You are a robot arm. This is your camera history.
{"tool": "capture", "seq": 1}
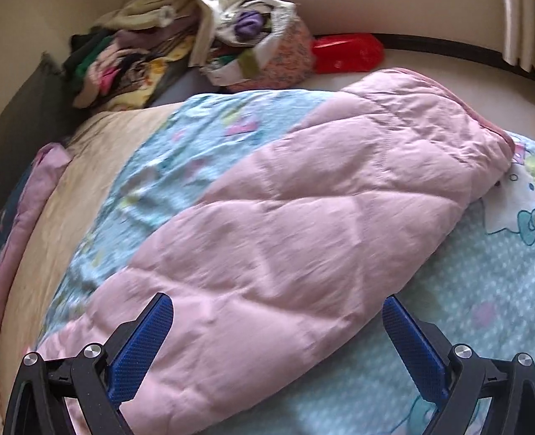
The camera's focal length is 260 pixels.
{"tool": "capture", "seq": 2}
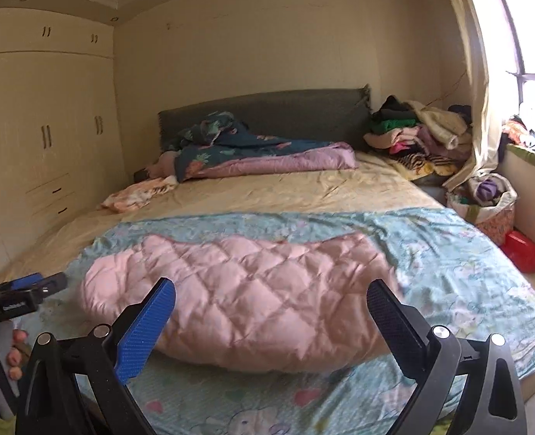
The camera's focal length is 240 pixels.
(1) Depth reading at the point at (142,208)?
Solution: 1130 millimetres
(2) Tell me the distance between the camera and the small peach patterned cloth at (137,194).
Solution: 1245 millimetres
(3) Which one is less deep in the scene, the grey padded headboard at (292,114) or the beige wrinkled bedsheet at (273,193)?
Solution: the beige wrinkled bedsheet
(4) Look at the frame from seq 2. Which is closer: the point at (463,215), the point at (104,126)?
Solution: the point at (463,215)
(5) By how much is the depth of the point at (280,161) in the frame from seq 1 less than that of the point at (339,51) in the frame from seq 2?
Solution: 1747 millimetres
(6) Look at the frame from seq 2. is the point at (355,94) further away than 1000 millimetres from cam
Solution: yes
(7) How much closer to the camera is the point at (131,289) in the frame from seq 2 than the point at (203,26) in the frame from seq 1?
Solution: 691 millimetres
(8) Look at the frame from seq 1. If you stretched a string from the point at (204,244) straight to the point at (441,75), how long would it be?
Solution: 1174 millimetres
